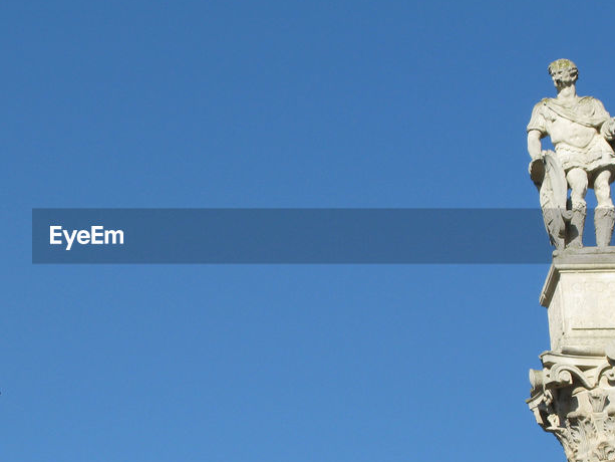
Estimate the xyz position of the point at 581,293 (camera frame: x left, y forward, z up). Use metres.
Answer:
(-3.96, 28.16, -0.91)

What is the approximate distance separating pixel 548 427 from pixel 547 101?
515 cm

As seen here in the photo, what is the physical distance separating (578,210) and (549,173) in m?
0.85

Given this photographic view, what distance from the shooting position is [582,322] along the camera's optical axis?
27.9m

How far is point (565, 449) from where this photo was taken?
91.2ft

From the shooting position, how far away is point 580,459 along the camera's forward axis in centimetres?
2739

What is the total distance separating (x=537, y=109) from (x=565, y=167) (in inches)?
49.7

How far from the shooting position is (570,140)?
29.4m

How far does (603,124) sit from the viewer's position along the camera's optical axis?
29457 mm

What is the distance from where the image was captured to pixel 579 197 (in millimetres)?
28857

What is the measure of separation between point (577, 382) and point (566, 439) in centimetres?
87

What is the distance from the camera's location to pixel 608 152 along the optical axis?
29192 mm

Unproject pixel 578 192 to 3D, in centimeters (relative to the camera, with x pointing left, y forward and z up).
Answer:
(-402, 2890, 57)

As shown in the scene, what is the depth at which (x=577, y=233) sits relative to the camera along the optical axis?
2879cm

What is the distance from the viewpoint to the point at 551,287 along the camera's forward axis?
94.9ft

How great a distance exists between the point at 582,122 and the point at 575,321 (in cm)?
334

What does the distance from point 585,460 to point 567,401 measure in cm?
95

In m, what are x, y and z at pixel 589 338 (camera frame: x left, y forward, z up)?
(-4.02, 27.77, -1.54)
